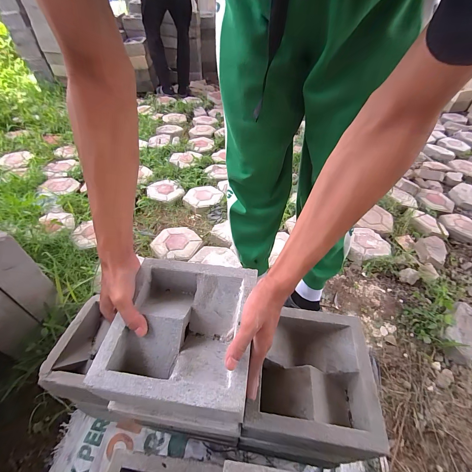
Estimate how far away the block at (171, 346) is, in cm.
37.4
